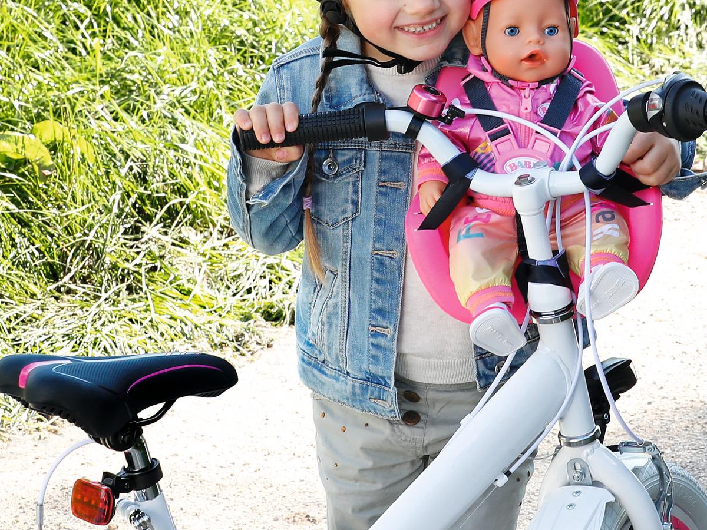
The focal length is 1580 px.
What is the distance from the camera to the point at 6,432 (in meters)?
3.92

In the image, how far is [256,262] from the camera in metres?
4.54

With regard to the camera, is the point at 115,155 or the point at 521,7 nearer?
the point at 521,7

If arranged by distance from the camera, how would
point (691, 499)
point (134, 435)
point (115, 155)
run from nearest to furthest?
point (134, 435) < point (691, 499) < point (115, 155)

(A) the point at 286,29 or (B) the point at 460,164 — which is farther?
(A) the point at 286,29

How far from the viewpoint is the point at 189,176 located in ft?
15.4

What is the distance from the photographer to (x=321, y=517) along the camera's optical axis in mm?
3628

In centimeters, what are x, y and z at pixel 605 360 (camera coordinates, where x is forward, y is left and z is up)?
(219, -35, -13)

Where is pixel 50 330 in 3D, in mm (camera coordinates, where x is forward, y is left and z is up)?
(4190, 789, -168)

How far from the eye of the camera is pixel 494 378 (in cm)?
228

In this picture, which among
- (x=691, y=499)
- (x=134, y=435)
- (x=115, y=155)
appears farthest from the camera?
(x=115, y=155)

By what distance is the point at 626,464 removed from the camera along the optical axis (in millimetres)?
2211

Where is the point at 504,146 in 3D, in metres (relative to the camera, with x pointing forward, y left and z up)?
(2.14, -0.21, 0.16)

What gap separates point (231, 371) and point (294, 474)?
5.84 feet

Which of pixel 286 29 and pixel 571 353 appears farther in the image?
pixel 286 29

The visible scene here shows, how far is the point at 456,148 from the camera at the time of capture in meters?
2.09

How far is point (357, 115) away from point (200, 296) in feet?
7.77

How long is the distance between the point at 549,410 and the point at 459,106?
43cm

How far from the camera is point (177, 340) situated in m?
4.25

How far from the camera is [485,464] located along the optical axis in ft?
6.85

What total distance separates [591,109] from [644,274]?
24 centimetres

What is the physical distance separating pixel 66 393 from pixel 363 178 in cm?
62

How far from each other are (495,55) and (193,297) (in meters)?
2.40
